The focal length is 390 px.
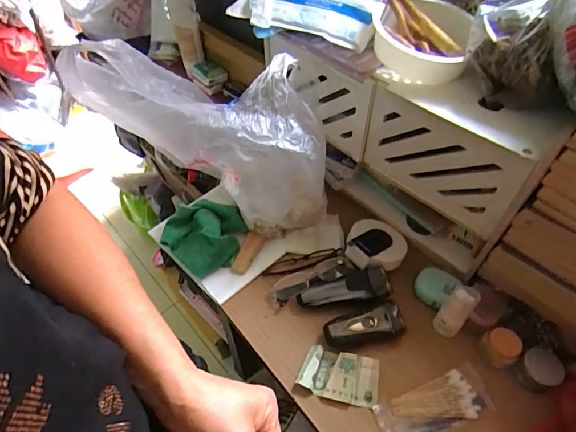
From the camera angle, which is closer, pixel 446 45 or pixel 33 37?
pixel 446 45

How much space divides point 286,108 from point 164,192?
805 millimetres

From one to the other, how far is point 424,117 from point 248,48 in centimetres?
43.3

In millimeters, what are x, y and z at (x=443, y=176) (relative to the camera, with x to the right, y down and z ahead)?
(217, -54, 536)

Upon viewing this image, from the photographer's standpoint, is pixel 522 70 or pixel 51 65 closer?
pixel 522 70

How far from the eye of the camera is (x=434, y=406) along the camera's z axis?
51.3 cm

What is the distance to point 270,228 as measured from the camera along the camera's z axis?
0.662m

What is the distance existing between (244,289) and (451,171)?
0.358 m

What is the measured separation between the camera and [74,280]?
1.040ft

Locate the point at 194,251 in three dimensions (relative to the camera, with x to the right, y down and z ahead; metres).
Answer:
(-0.153, 0.058, 0.632)

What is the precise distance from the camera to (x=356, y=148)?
64.1 cm

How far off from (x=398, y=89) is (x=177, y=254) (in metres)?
0.426

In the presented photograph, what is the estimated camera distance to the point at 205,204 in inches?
26.92

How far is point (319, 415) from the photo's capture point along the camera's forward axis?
0.514 m

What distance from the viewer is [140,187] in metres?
1.345

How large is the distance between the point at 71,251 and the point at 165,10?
33.32 inches

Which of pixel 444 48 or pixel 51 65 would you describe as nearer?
pixel 444 48

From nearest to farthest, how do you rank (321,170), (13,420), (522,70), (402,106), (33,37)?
(13,420)
(522,70)
(402,106)
(321,170)
(33,37)

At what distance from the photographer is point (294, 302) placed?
0.609 metres

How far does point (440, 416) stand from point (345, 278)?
22.7 centimetres

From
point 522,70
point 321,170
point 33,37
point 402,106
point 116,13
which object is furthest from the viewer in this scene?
point 33,37

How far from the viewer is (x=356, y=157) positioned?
2.147ft

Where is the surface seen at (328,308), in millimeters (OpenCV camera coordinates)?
(64, 145, 600)
